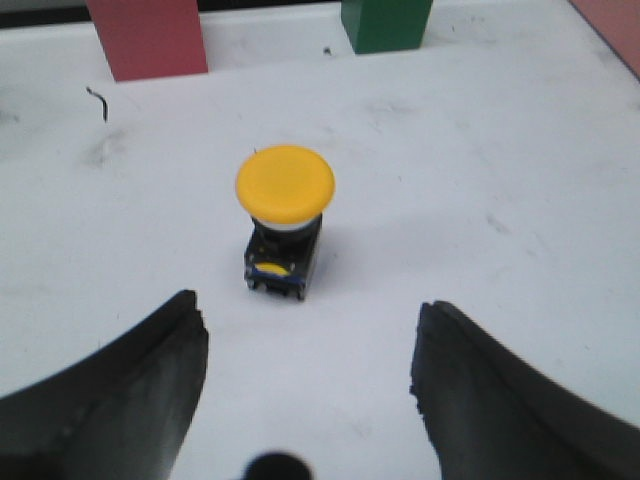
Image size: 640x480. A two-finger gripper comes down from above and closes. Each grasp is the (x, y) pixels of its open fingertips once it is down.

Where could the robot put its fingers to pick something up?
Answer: [[214, 225], [355, 224]]

